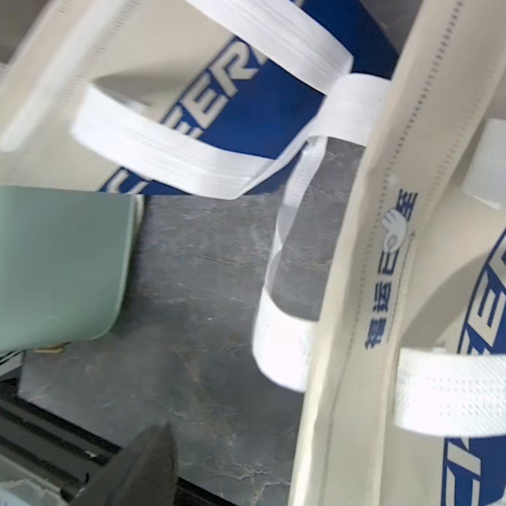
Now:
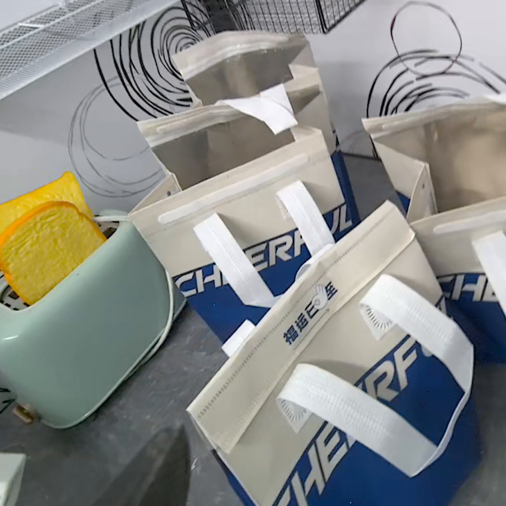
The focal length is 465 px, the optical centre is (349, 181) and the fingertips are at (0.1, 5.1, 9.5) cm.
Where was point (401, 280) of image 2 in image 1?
out of view
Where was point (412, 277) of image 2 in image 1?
out of view
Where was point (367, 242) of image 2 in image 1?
[444, 74]
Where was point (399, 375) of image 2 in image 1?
out of view
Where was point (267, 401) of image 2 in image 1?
[387, 439]
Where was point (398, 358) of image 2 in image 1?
out of view
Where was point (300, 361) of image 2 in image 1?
[401, 350]
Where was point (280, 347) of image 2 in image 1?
[369, 359]
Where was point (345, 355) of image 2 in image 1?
[454, 263]
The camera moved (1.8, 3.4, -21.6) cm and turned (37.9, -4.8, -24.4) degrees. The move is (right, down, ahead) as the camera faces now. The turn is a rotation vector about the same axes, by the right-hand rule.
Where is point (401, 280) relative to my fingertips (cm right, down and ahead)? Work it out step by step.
In image 1: out of view, so can't triangulate
Depth ~ 35.1 cm
Right of the camera ~ 3.9 cm
Down from the camera ~ 7.0 cm
From the fingertips = (right, down, depth) - fingertips = (3.9, 7.0, 35.1) - (0.1, 5.1, 9.5) = (3.8, 1.9, 25.6) cm
Between the fingers? no
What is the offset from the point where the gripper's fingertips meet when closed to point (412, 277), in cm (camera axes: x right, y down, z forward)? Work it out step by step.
In image 1: out of view, so can't triangulate
Depth ~ 35.6 cm
Right of the camera ~ 4.9 cm
Down from the camera ~ 6.9 cm
From the fingertips = (right, down, depth) - fingertips = (4.9, 6.9, 35.6) - (0.1, 5.1, 9.5) = (4.8, 1.8, 26.1) cm
Between the fingers? no
